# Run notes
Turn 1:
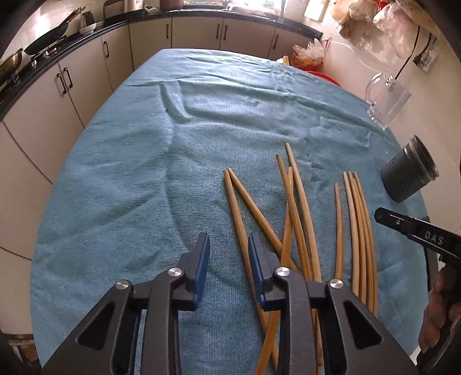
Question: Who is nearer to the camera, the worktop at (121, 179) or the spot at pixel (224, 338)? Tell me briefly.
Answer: Pretty sure it's the spot at pixel (224, 338).

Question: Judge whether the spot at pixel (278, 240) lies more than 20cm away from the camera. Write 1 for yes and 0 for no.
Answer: 0

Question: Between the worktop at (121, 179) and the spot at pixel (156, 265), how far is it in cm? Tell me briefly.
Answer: Best guess: 8.9cm.

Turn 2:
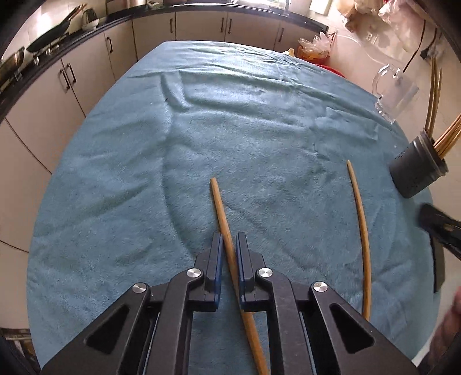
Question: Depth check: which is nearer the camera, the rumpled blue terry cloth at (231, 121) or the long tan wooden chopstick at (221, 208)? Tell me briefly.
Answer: The long tan wooden chopstick is nearer.

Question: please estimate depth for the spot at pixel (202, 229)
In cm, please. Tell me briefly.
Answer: The spot at pixel (202, 229) sits about 13.2cm away.

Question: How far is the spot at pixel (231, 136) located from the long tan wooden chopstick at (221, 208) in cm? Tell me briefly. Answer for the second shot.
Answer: Straight line: 8.0cm.

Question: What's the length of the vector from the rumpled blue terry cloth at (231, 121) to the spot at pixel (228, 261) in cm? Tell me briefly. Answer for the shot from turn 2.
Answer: Best guess: 14.4cm.

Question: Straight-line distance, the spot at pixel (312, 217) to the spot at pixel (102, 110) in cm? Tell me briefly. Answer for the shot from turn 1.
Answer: Roughly 31.2cm in a straight line.

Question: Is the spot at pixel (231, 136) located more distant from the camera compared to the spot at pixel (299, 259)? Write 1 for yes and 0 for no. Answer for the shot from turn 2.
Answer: 1

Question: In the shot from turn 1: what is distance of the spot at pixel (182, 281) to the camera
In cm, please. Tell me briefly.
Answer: Somewhere near 7.4cm.

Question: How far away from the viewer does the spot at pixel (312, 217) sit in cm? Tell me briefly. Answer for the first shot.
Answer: Around 16.6cm.

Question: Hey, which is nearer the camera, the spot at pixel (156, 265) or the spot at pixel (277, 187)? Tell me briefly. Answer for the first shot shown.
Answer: The spot at pixel (156, 265).

